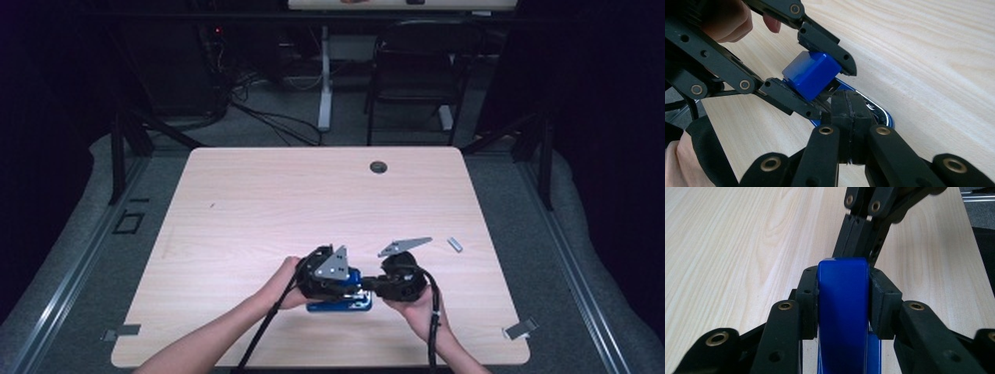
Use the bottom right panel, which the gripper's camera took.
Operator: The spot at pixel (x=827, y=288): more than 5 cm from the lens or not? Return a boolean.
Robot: true
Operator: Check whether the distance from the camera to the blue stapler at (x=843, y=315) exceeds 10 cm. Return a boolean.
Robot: false
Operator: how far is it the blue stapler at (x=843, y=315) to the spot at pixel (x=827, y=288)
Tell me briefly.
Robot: 1.4 cm
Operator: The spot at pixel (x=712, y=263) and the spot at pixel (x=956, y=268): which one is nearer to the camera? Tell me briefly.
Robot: The spot at pixel (x=956, y=268) is closest.
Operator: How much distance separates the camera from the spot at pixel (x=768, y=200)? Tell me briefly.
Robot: Roughly 27.9 cm from the viewpoint.
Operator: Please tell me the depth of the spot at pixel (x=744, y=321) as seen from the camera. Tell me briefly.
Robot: Estimated at 18.7 cm.
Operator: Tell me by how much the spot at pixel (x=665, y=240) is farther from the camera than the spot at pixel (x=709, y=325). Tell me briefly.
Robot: 8.3 cm farther.
